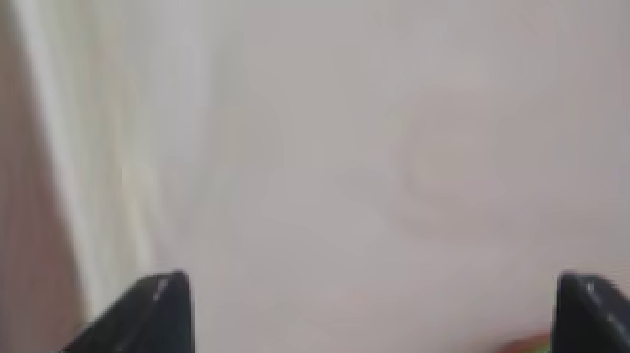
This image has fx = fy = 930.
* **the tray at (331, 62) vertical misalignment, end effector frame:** down 1 in
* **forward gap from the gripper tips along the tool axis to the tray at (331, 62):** 7 in
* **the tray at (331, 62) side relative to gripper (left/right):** left
